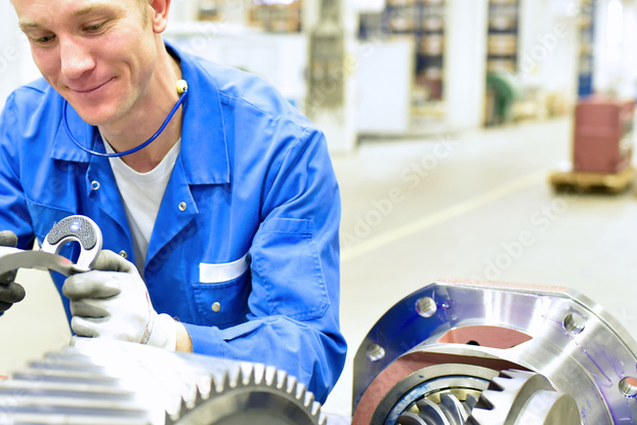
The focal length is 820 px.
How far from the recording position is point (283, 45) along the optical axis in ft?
38.0

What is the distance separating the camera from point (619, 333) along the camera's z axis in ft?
4.37

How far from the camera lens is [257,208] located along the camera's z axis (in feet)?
5.14

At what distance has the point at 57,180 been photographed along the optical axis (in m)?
1.65

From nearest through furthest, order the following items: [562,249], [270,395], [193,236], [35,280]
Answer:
1. [270,395]
2. [193,236]
3. [35,280]
4. [562,249]

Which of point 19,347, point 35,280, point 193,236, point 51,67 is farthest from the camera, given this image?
point 35,280

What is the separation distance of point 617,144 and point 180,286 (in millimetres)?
6410

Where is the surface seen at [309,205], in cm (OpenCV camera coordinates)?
(-2, -1, 152)

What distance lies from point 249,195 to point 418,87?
18004 mm

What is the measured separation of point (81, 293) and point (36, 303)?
3.02 meters

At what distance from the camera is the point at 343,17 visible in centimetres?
990

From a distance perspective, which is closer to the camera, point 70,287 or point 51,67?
point 70,287

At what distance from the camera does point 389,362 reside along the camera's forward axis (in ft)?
4.58

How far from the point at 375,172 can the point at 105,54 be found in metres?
7.26

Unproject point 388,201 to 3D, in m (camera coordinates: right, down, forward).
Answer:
(0.58, -0.09, 6.83)

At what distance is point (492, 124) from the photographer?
49.5 ft

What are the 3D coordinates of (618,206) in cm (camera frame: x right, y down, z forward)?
(248, -5, 688)

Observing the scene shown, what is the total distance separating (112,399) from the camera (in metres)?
0.75

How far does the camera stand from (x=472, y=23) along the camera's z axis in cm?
1381

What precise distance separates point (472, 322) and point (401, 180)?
22.1ft

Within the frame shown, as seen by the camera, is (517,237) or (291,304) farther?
(517,237)

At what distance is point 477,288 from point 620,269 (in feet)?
12.2
